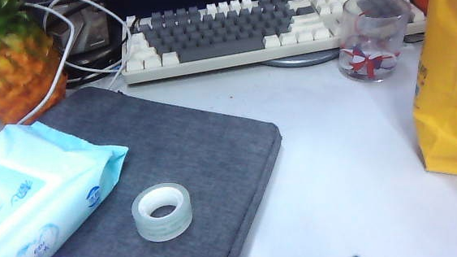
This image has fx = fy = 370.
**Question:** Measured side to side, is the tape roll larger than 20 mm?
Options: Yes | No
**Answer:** Yes

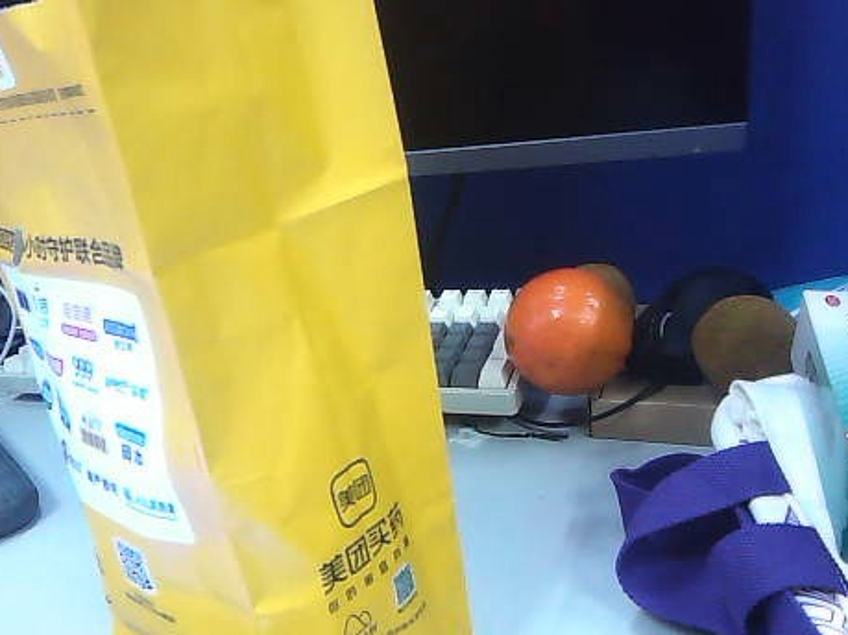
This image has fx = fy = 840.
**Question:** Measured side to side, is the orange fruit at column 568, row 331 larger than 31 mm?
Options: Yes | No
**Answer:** Yes

